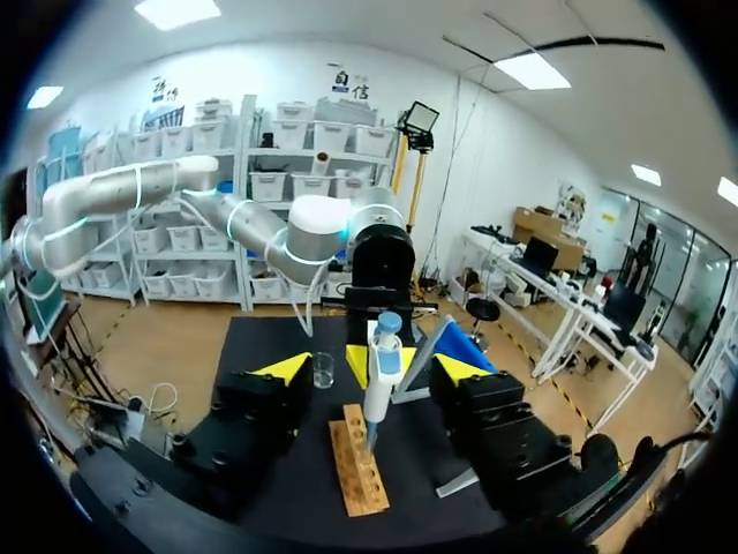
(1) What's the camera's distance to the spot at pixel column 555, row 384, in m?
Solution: About 1.495 m
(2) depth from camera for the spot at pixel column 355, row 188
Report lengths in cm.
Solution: About 179.1 cm
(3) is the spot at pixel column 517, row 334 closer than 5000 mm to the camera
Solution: Yes
